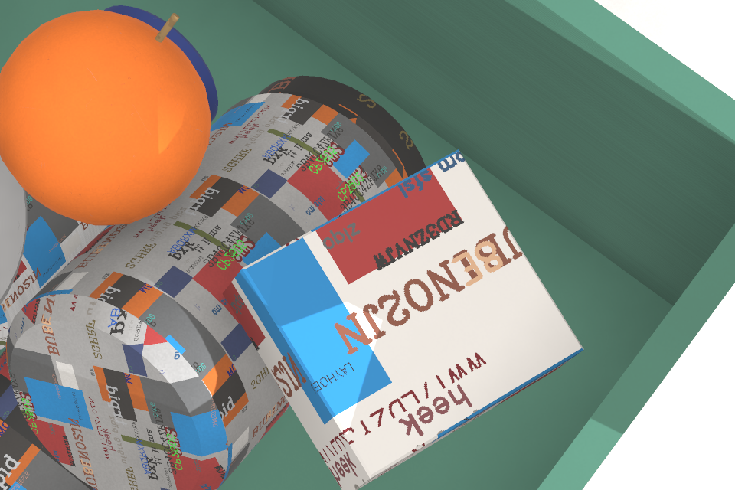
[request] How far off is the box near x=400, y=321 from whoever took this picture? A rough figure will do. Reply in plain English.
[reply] 754 mm or so.
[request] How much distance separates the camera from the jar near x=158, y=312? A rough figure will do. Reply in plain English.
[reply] Depth: 759 mm.
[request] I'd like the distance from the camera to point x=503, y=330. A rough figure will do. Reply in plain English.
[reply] Its depth is about 762 mm.
